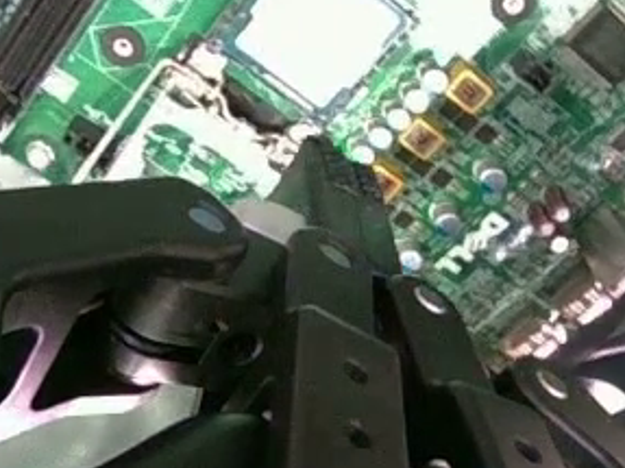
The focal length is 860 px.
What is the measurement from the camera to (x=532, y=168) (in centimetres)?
26.3

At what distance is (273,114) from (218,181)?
0.028 m

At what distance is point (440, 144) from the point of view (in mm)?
256

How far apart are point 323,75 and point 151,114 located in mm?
52

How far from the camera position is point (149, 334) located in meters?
0.111

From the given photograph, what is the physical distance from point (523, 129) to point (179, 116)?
0.329 feet

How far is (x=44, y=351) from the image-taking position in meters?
0.098

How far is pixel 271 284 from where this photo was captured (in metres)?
0.118

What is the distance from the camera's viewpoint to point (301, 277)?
11.5 centimetres

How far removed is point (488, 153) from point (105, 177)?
115 millimetres

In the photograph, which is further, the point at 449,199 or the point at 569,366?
the point at 449,199

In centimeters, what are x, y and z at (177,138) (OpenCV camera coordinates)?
(-4.0, -2.8, 25.4)

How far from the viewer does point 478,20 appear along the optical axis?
0.783ft

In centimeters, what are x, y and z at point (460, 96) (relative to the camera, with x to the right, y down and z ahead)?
(4.1, -3.8, 24.3)

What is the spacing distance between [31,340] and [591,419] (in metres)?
0.075

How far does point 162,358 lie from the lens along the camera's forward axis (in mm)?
111

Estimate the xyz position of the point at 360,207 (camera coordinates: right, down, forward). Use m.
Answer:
(0.008, -0.005, 0.153)

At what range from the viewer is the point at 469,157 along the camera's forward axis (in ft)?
0.855

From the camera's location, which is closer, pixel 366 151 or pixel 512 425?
pixel 512 425

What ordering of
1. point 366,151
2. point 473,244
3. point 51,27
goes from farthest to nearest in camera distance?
point 473,244, point 366,151, point 51,27

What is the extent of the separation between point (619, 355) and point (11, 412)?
0.173m

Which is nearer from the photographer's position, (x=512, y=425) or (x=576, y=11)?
(x=512, y=425)

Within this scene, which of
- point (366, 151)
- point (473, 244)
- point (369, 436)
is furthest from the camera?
point (473, 244)
